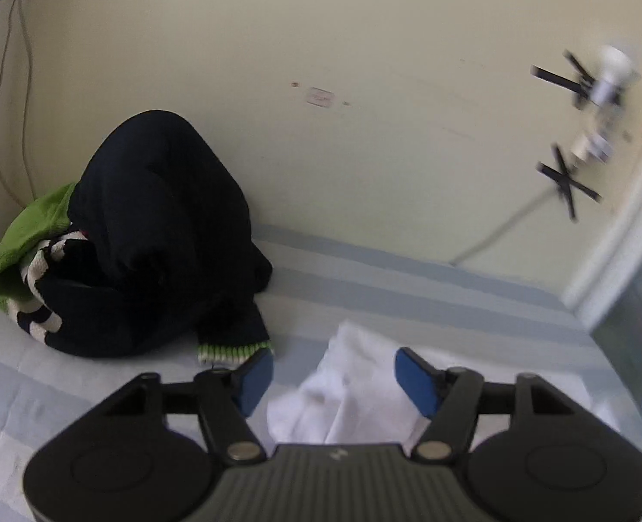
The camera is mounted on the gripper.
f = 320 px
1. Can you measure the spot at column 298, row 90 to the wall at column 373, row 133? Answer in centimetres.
13
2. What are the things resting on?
They're on a striped, bed-like fabric surface next to a wall.
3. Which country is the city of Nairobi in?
Nairobi is in Kenya.
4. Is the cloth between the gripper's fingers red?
No, it's white.
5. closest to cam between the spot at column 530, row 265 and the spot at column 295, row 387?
spot at column 295, row 387
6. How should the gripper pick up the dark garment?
Pinch a raised fold and lift slowly.
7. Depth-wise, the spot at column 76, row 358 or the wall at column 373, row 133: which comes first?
spot at column 76, row 358
